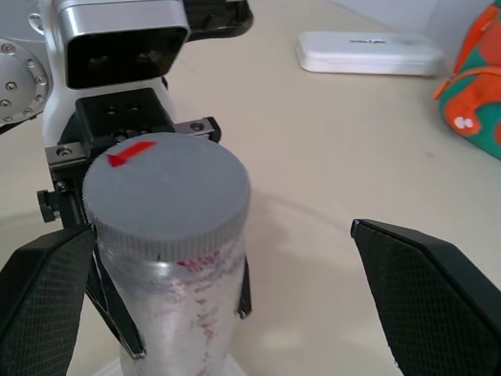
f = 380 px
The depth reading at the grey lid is 10.3 cm.
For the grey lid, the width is 4.7 cm.
